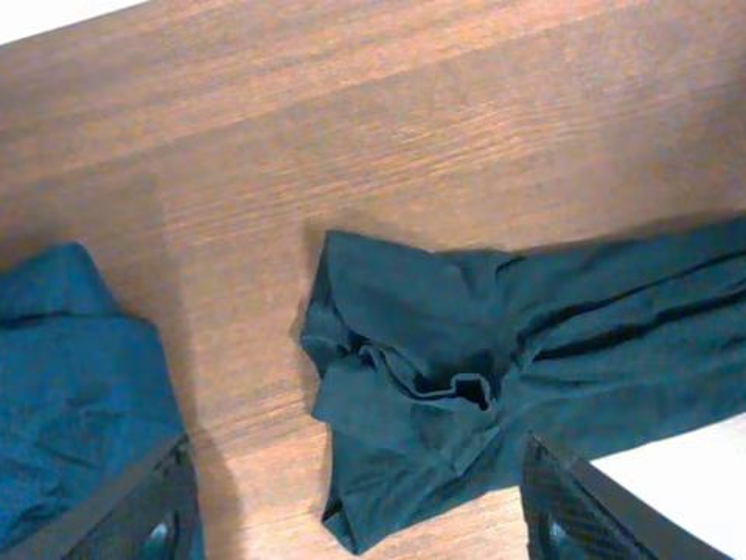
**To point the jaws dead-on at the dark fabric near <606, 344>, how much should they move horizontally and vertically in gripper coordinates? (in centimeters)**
right 19.0 centimeters / down 14.4 centimeters

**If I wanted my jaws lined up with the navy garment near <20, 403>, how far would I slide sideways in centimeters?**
left 25.2 centimeters

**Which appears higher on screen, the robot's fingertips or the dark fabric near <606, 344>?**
the dark fabric near <606, 344>

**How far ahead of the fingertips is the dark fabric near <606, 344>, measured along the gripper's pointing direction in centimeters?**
about 25.8 centimeters

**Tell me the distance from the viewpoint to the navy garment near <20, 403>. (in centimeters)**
about 37.0 centimeters

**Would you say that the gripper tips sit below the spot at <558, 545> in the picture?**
no

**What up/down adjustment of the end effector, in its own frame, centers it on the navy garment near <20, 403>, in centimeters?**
down 17.2 centimeters

